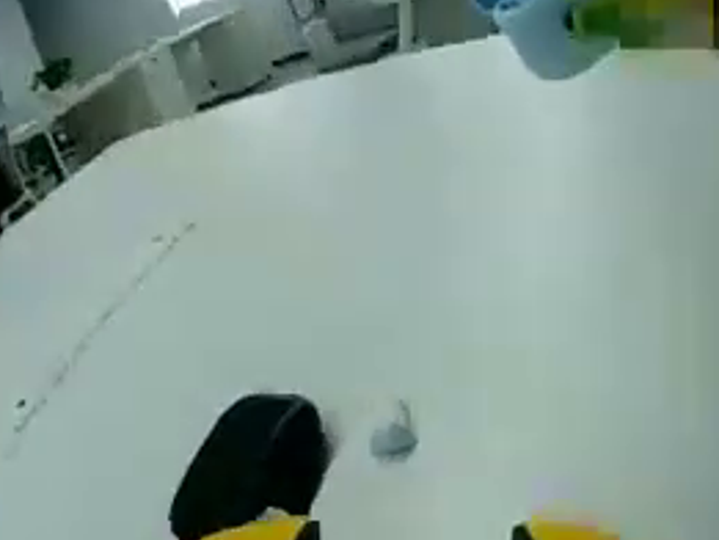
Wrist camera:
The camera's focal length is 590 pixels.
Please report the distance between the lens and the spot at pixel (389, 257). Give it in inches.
15.7

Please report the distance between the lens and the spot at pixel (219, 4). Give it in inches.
200.8

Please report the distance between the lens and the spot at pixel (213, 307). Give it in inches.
17.0

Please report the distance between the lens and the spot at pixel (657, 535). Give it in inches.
6.9

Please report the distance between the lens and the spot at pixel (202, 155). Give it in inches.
31.6

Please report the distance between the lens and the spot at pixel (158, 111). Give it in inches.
155.1

